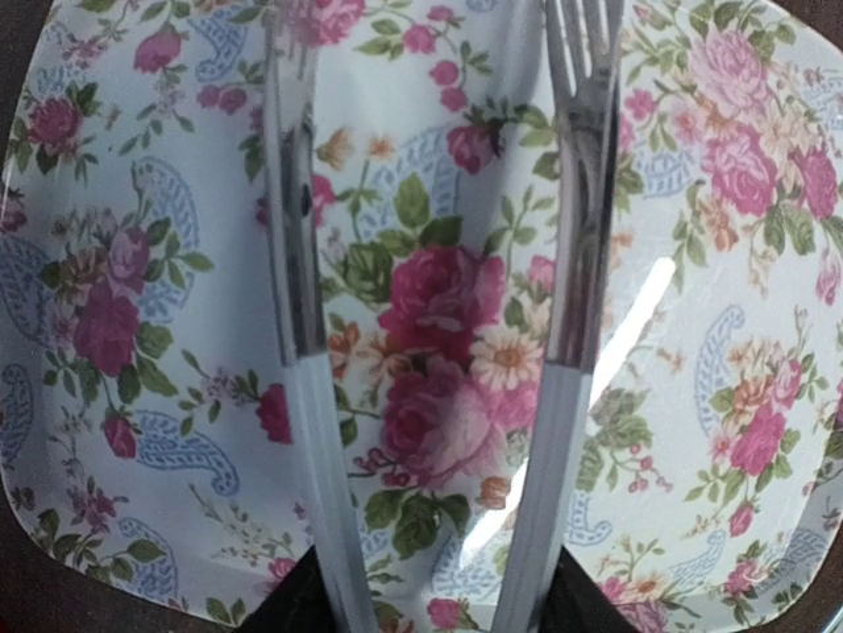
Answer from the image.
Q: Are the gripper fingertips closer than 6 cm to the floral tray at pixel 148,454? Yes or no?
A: no
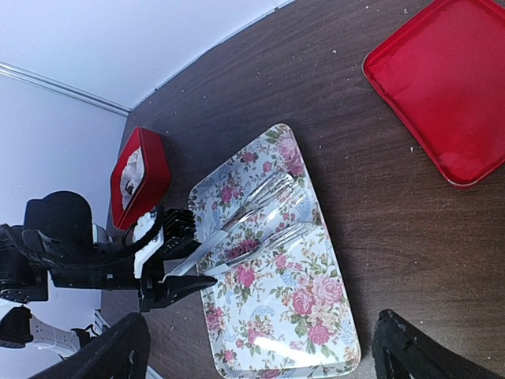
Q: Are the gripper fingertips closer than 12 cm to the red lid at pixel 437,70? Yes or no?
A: no
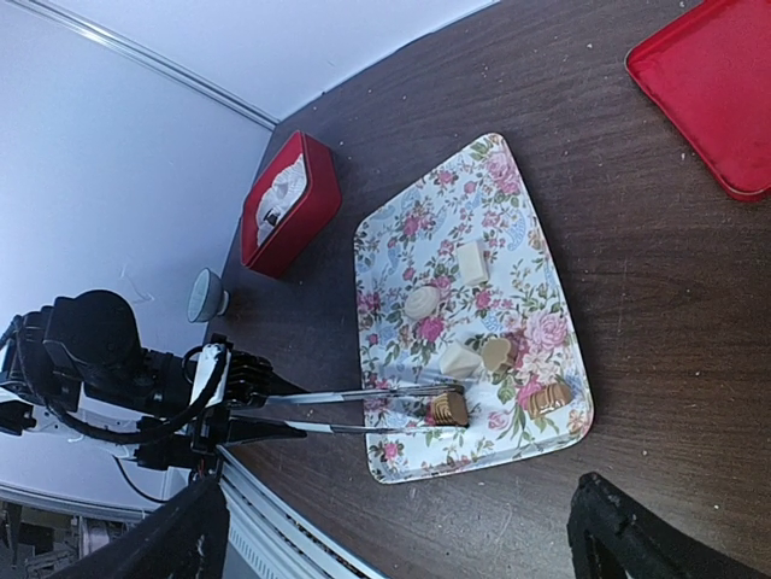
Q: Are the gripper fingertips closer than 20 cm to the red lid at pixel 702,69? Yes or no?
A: no
